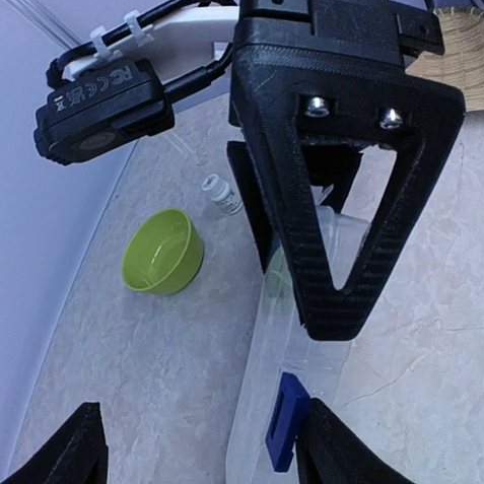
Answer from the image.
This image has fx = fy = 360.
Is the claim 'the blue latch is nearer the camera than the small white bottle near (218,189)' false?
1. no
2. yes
1
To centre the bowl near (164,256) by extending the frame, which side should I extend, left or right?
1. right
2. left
2
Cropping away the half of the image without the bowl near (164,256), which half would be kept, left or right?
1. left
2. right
1
